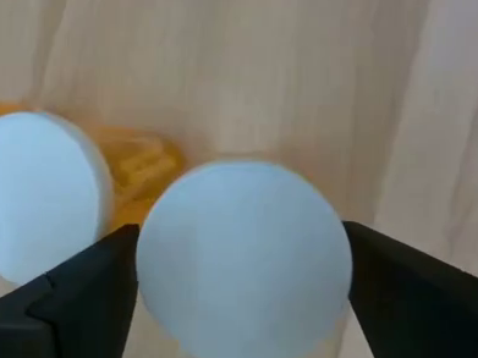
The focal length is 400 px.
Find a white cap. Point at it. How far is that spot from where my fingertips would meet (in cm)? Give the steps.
Where the fingertips would meet: at (238, 242), depth ~ 11.0 cm
White cap: at (245, 262), depth ~ 7.9 cm
Ahead = object depth - fingertip depth = 7.9 - 11.0 = -3.1 cm
Right of the fingertips ~ -0.2 cm
Down from the fingertips ~ -0.1 cm
Total distance = sqrt(ahead**2 + right**2 + down**2) = sqrt((-3.1)**2 + (-0.2)**2 + (-0.1)**2) = 3.1 cm
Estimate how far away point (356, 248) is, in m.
0.093
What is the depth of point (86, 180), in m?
0.091
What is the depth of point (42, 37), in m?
0.171
